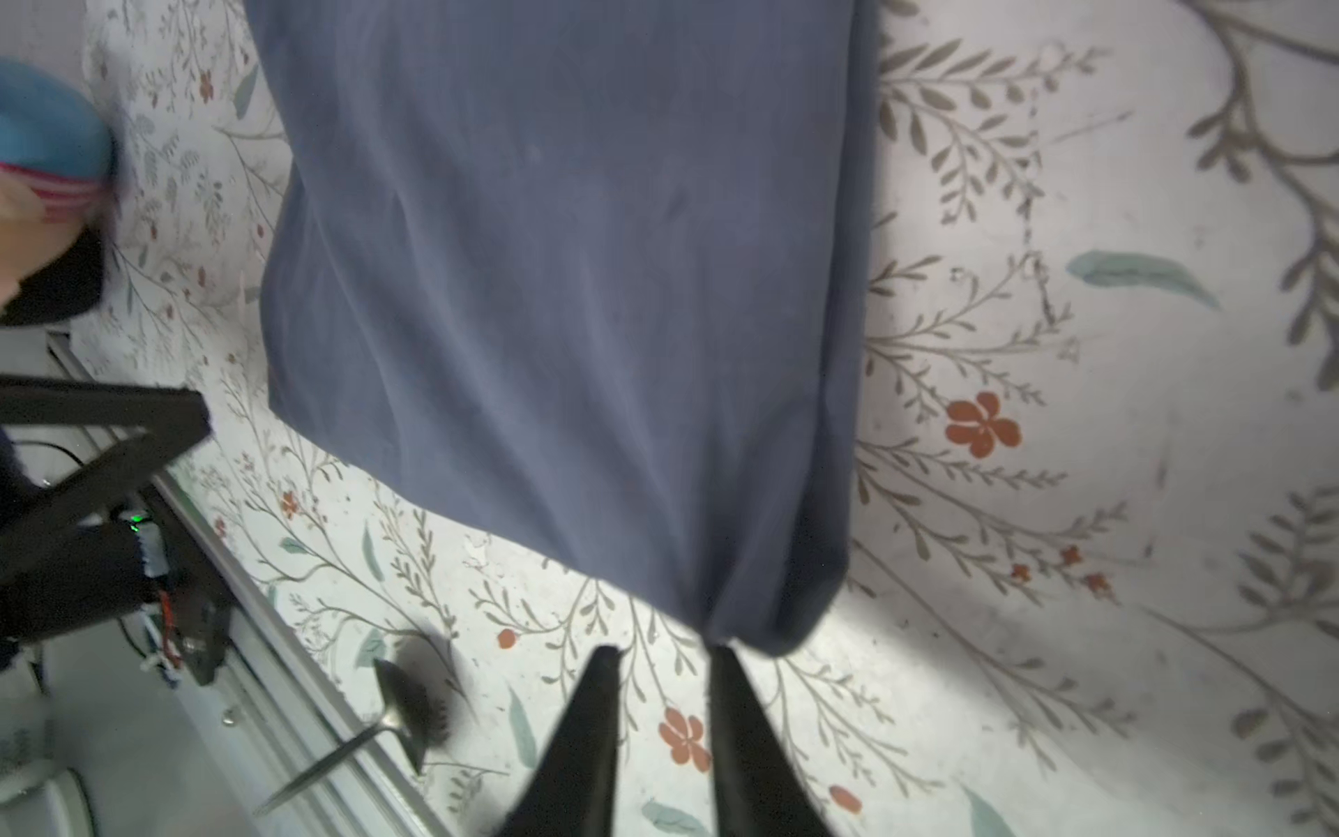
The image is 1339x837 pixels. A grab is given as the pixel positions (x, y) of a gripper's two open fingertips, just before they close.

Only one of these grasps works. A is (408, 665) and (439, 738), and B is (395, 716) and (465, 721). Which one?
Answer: B

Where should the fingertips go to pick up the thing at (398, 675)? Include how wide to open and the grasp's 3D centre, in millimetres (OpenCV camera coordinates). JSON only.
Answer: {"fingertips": [[393, 633], [446, 772]], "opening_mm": 60, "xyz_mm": [-109, 121, 206]}

